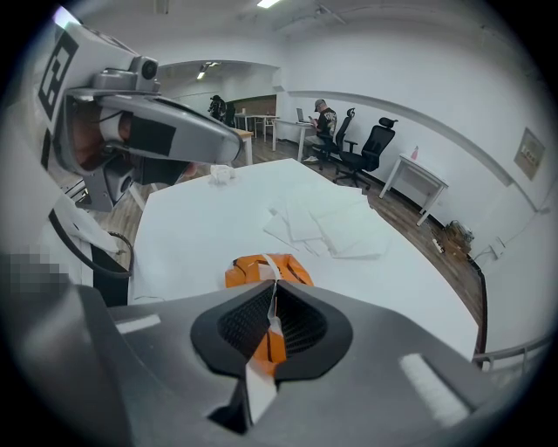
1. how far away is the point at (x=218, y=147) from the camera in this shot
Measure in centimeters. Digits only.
7.8
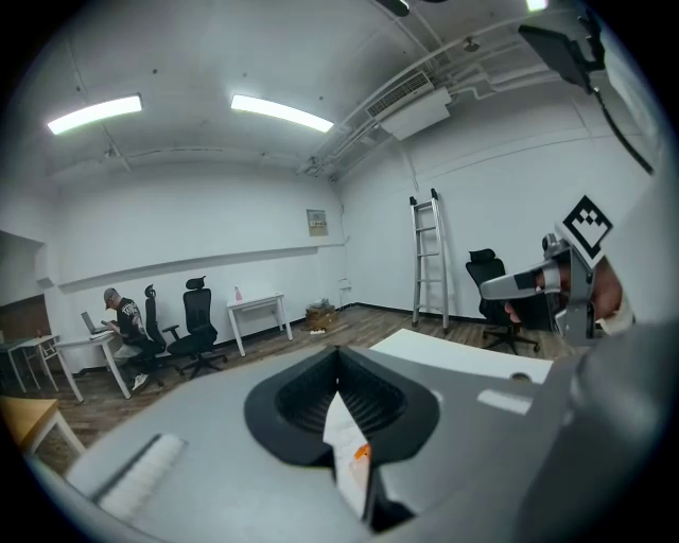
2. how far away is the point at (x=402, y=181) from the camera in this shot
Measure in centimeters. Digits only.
199.5
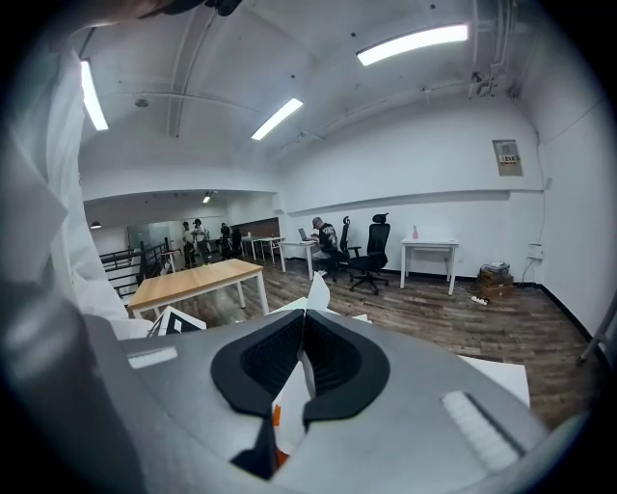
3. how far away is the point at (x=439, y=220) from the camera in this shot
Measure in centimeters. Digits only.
162.5
